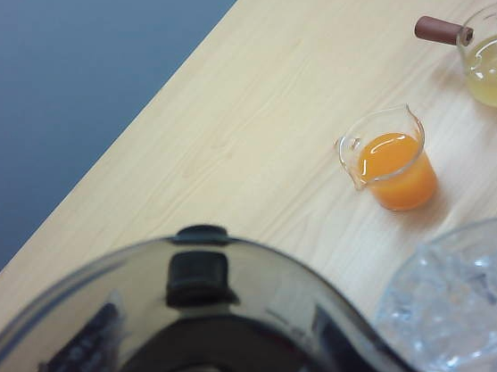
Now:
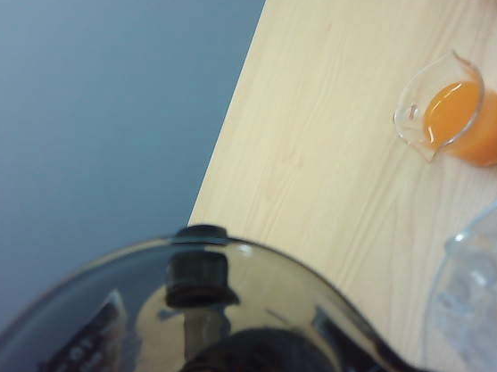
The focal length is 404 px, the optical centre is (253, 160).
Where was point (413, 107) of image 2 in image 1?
[357, 140]
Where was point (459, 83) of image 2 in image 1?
[403, 135]
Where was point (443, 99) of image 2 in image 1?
[384, 143]
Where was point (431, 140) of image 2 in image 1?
[363, 172]
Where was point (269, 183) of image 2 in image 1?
[190, 163]
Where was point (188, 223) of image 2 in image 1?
[85, 175]
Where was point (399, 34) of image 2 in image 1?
[357, 75]
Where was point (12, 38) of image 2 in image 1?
out of view
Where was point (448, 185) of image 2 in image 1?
[358, 216]
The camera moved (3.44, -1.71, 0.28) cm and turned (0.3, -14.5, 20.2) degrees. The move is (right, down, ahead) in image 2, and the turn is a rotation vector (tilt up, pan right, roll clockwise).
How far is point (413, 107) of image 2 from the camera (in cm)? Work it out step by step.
Match in image 1: (357, 140)
Lens distortion: small
With the camera's turn undone = (357, 140) rotated by (-0.3, 14.5, -20.2) degrees = (459, 83)
Disparity in x = 459 − 413 = 46 px
Pixels from centre = 459 − 253 = 206 px
Depth = (focal length × move right − pixels from centre × move ahead) / disparity = (404 × 3.44 − 206 × 0.28) / 46 = (1389.76 − 57.68) / 46 = 1332.08 / 46 = 29.0 cm
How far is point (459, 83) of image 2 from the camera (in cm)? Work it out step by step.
Match in image 1: (403, 135)
Lens distortion: small
With the camera's turn undone = (403, 135) rotated by (-0.3, 14.5, -20.2) degrees = (511, 57)
Disparity in x = 511 − 459 = 52 px
Pixels from centre = 511 − 253 = 258 px
Depth = (focal length × move right − pixels from centre × move ahead) / disparity = (404 × 3.44 − 258 × 0.28) / 52 = (1389.76 − 72.24) / 52 = 1317.52 / 52 = 25.3 cm
